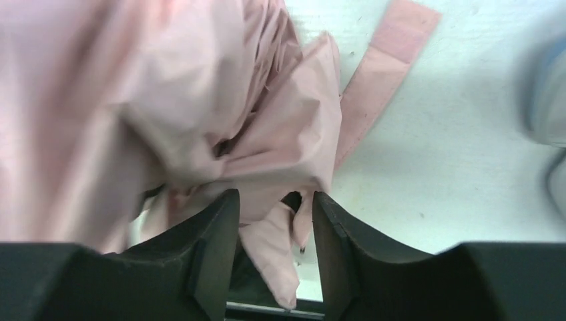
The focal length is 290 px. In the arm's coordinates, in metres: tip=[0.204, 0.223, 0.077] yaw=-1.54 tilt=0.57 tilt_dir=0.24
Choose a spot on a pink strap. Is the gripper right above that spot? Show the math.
Pink strap: pixel (387, 53)
Spot straight below the gripper: (276, 191)
Error right in the image ≈ 0.063 m
Error up in the image ≈ 0.072 m
Image right, in the arm's axes = (cos(yaw), sin(yaw)) = (cos(-1.54), sin(-1.54)) = (0.031, -1.000)
Image up, in the arm's axes = (-sin(yaw), cos(yaw)) = (1.000, 0.031)
Move = error right × image right + error up × image up = 0.063 × (0.031, -1.000) + 0.072 × (1.000, 0.031) = (0.074, -0.061) m
Goal = tip + move = (0.204, 0.223) + (0.074, -0.061) = (0.278, 0.162) m
Distance to move = √(0.074² + (-0.061)²) = 0.096 m
Lined up (within 0.02 m)? 0.096 ≥ 0.02, so no
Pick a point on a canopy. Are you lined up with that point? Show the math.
Canopy: pixel (167, 100)
Spot straight below the gripper: (276, 191)
Error right in the image ≈ -0.033 m
Error up in the image ≈ 0.052 m
Image right, in the arm's axes = (cos(yaw), sin(yaw)) = (cos(-1.54), sin(-1.54)) = (0.031, -1.000)
Image up, in the arm's axes = (-sin(yaw), cos(yaw)) = (1.000, 0.031)
Move = error right × image right + error up × image up = -0.033 × (0.031, -1.000) + 0.052 × (1.000, 0.031) = (0.051, 0.035) m
Goal = tip + move = (0.204, 0.223) + (0.051, 0.035) = (0.255, 0.258) m
Distance to move = √(0.051² + 0.035²) = 0.062 m
Lined up (within 0.02 m)? 0.062 ≥ 0.02, so no
